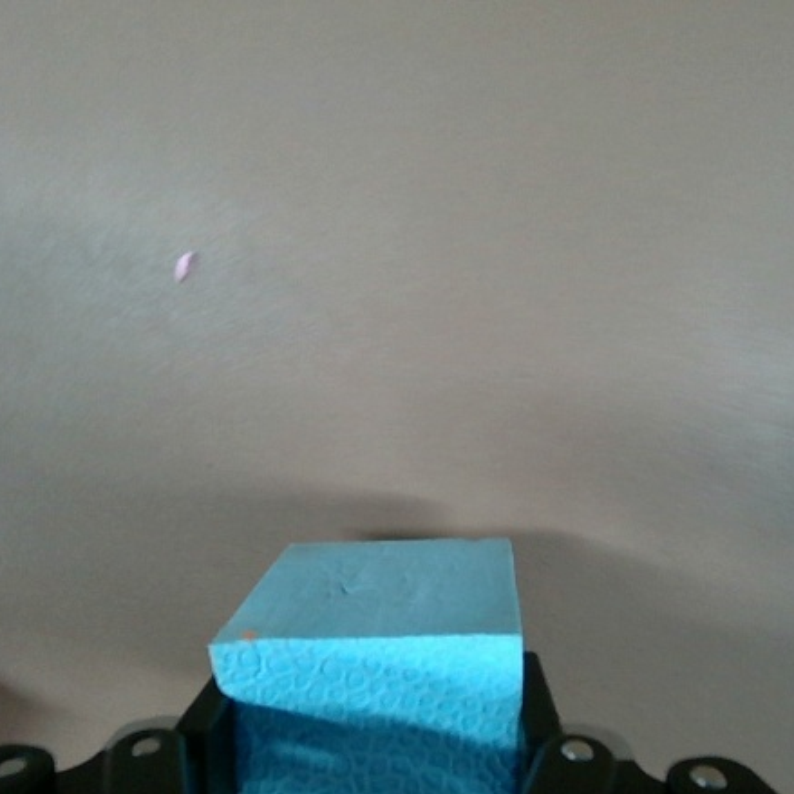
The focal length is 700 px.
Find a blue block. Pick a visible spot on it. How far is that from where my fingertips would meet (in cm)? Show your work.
Where the fingertips would meet: at (383, 707), depth ≈ 16.4 cm
Blue block: at (368, 661), depth ≈ 12.8 cm
Forward = object depth - fingertip depth = 12.8 - 16.4 = -3.6 cm
Right of the fingertips ≈ 0.0 cm
Down from the fingertips ≈ -2.2 cm
Total distance = √(forward² + right² + down²) = √((-3.6)² + 0.0² + (-2.2)²) = 4.2 cm
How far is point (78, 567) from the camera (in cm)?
23.3
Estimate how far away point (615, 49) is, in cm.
20.3
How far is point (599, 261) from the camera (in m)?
0.211
